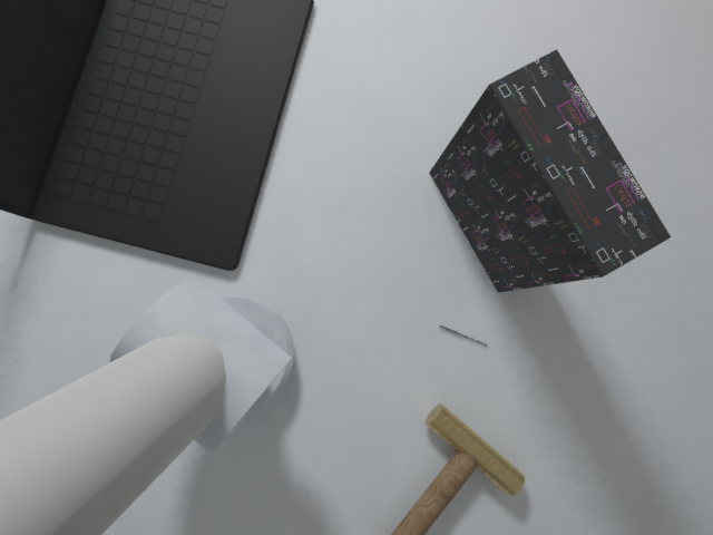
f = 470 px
What's the front-to-back distance from the box at x=544, y=184 to the hammer at x=457, y=472, relative to the camera in centimetres?

14.4

Say the depth of the laptop at x=145, y=116. Use centimetres.

50.3

What is the distance between the camera and the spot at x=167, y=139 in centimetres?

50.3

